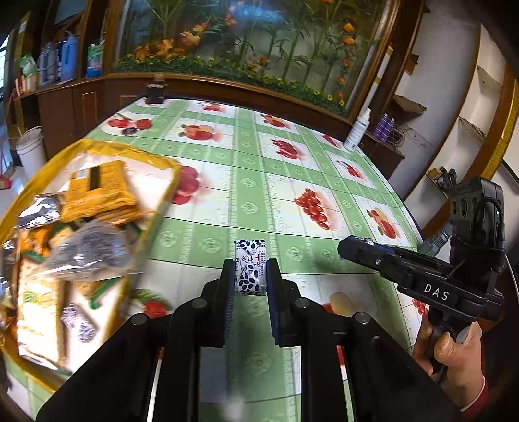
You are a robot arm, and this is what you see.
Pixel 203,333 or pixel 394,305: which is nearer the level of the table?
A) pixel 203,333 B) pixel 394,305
B) pixel 394,305
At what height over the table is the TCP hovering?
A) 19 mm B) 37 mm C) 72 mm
C) 72 mm
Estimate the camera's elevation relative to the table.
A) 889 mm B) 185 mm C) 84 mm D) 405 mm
B) 185 mm
